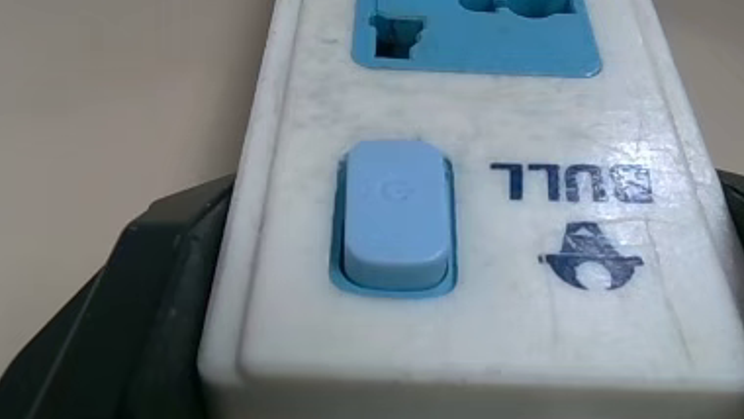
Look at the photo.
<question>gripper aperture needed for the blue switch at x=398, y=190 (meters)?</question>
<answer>0.011 meters.</answer>
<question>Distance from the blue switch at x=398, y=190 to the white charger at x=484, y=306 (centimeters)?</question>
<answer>1.5 centimeters.</answer>
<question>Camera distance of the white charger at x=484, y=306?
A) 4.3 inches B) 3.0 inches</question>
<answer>B</answer>
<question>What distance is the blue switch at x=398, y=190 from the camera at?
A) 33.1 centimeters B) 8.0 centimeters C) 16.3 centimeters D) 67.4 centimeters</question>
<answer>B</answer>
